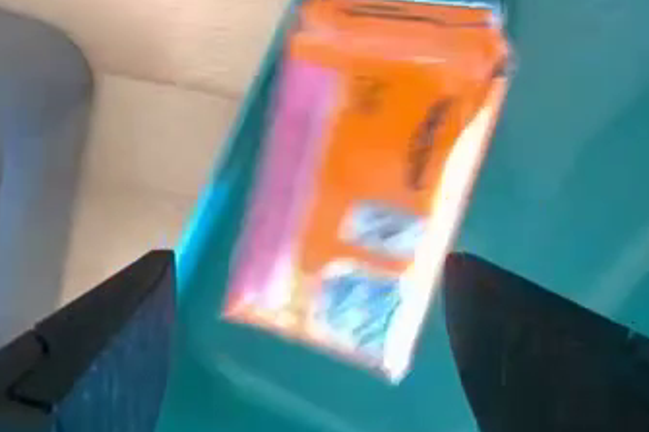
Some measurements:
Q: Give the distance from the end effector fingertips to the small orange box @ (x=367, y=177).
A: 2.1 cm
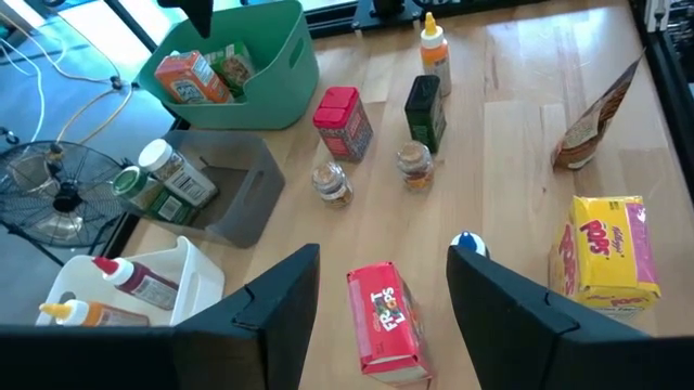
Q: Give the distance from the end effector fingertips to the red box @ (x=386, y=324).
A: 14.8 cm
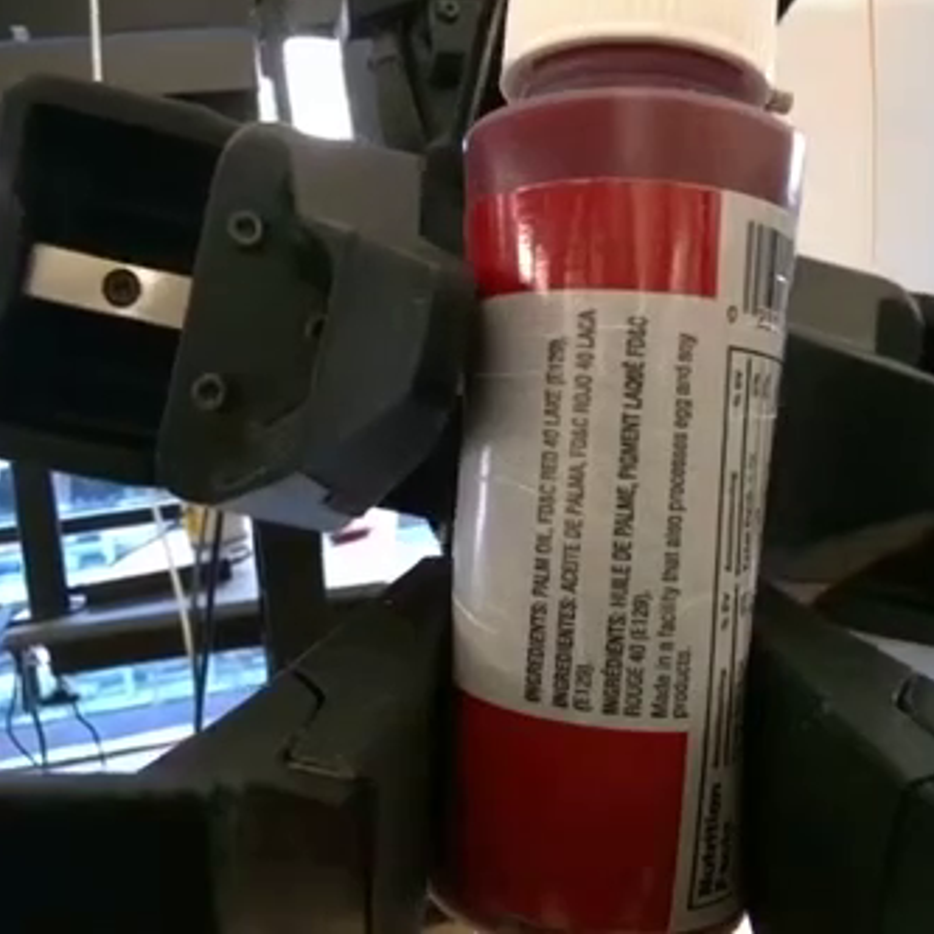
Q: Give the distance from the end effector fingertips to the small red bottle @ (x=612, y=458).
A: 3.7 cm
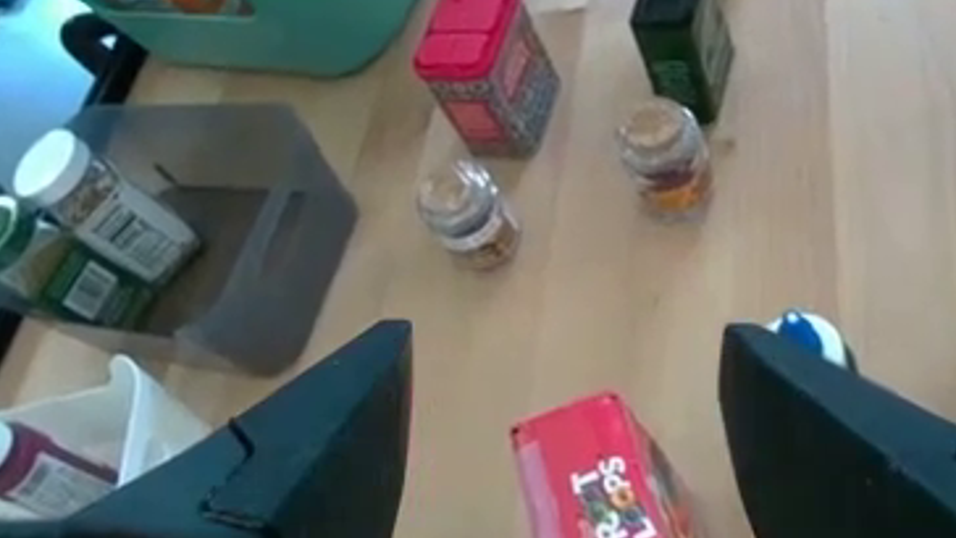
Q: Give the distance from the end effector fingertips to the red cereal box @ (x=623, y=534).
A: 15.4 cm
